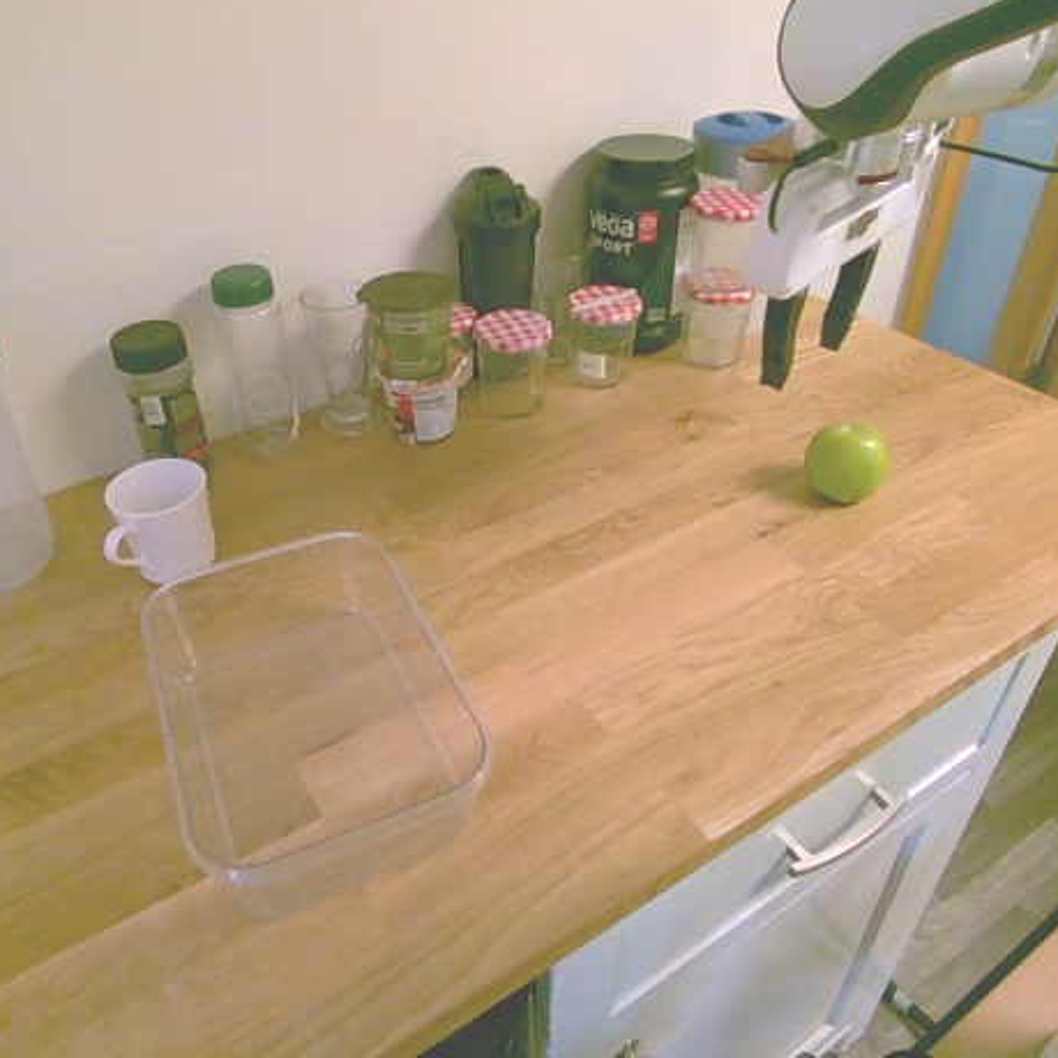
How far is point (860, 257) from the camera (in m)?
0.72
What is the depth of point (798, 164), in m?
0.59
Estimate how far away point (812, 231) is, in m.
0.61
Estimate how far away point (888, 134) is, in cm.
59.5
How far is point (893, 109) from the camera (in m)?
0.48
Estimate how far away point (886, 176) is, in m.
0.63
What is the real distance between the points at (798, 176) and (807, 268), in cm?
6.6
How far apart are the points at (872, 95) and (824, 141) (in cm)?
15.0
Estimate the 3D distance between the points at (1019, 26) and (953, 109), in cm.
9.9
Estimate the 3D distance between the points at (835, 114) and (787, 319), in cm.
20.6
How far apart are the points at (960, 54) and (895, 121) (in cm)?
5.8
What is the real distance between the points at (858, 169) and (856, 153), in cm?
1.1
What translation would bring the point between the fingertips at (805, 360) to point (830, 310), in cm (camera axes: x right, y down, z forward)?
2.3, -4.3, 0.6
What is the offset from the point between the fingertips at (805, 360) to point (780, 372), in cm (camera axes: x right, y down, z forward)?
-3.4, 1.5, -3.6
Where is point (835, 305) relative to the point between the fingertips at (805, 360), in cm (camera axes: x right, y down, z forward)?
2.5, -4.6, 0.1
